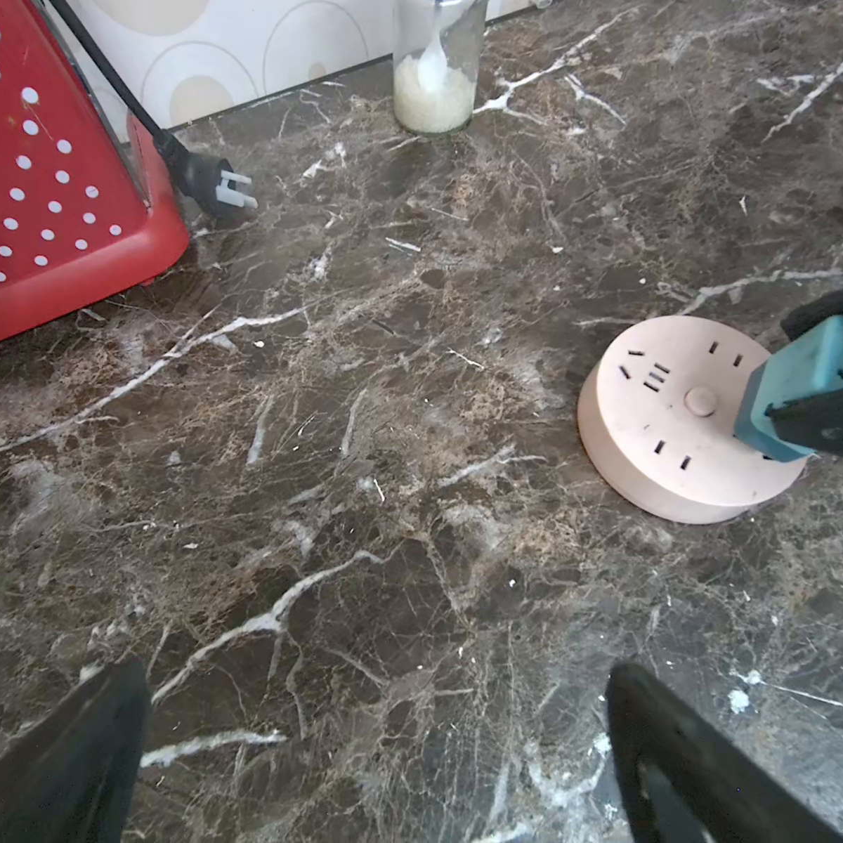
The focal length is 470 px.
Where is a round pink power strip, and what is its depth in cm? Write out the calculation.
Position in the image: (662, 393)
Edges: (649, 319), (717, 521)
Span in the image = sqrt((717 - 649)**2 + (521 - 319)**2) = 213 px
Real span ~ 10.2 cm
Distance = focal length * real span / span in the image = 470 * 10.2 / 213 = 22.5 cm
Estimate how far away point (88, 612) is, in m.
0.24
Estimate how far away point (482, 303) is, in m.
0.31
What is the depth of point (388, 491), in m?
0.26
